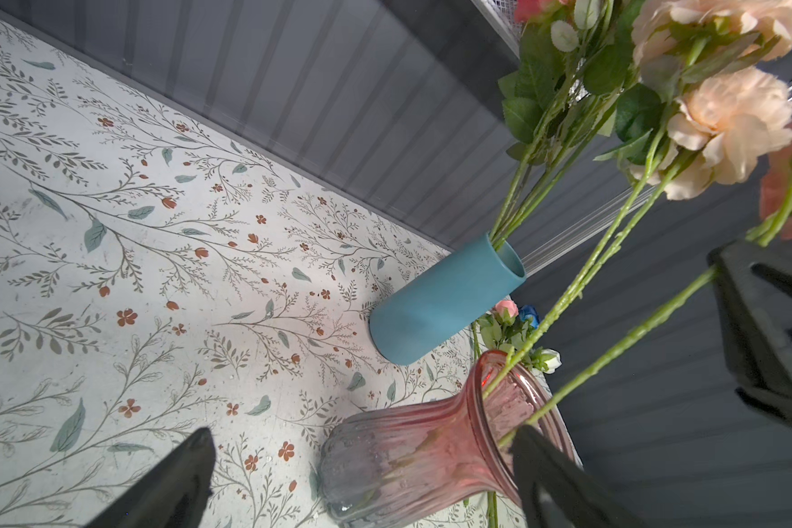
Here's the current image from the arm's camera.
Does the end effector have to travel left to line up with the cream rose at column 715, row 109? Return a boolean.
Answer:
False
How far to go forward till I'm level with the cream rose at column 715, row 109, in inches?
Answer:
5.6 in.
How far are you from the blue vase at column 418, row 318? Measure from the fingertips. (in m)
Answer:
0.315 m.
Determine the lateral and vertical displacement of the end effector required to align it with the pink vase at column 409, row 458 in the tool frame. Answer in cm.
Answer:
Right by 3.7 cm, down by 14.8 cm.
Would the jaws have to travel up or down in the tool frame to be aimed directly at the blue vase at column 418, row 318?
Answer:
Down.
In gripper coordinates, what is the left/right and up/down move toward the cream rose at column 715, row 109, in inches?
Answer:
Right by 8.4 in, up by 3.4 in.
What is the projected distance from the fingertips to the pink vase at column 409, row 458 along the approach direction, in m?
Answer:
0.090 m.
